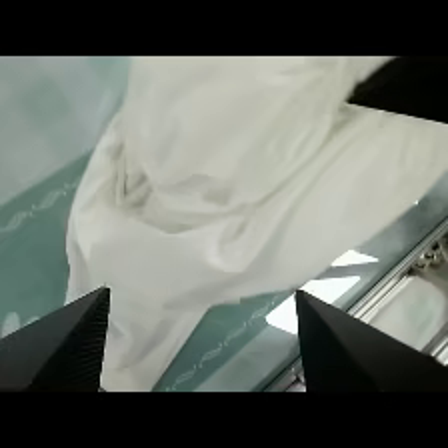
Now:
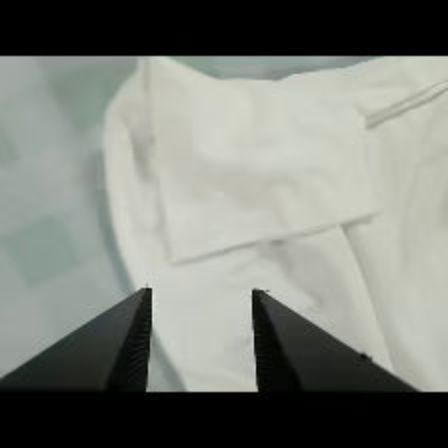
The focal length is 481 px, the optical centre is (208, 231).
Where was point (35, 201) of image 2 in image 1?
out of view
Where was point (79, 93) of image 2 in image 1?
out of view
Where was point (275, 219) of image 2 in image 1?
out of view
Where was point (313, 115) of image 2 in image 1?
out of view
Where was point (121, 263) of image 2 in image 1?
out of view
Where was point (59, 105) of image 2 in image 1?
out of view
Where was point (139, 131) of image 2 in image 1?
out of view
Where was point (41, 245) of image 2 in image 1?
out of view
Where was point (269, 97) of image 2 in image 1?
out of view
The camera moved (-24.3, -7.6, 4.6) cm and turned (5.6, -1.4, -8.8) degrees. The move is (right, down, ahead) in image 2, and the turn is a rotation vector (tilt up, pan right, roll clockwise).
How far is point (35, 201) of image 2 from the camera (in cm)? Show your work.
In image 1: out of view, so can't triangulate
Estimated depth ≈ 29.8 cm
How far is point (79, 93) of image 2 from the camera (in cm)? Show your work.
In image 1: out of view, so can't triangulate
Estimated depth ≈ 30.9 cm
